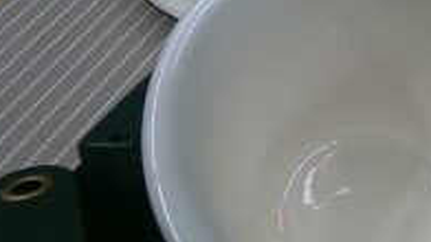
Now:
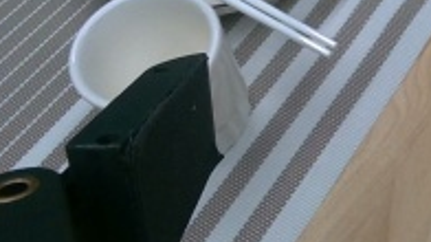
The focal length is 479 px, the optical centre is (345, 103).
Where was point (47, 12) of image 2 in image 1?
[100, 30]
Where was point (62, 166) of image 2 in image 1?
hidden
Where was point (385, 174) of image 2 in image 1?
out of view
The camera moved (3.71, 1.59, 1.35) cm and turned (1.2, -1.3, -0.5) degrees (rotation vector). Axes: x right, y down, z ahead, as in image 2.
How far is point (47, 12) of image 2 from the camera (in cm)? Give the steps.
Same point in image 1: (100, 30)
Lens distortion: small
Without the rotation = (100, 30) rotated by (-1.2, 1.3, 0.5) degrees = (115, 39)
Shift in x = 115 - 47 = 68 px
Pixels from centre = 115 - 345 = -230 px
Depth = (focal length × move right - pixels from centre × move ahead) / shift = (479 × 3.71 - (-230) × 1.35) / 68 = (1777.09 - (-310.5)) / 68 = 2087.59 / 68 = 30.7 cm
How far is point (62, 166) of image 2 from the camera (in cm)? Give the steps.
Same point in image 1: hidden, so can't triangulate
Depth by eye ≈ 24.7 cm
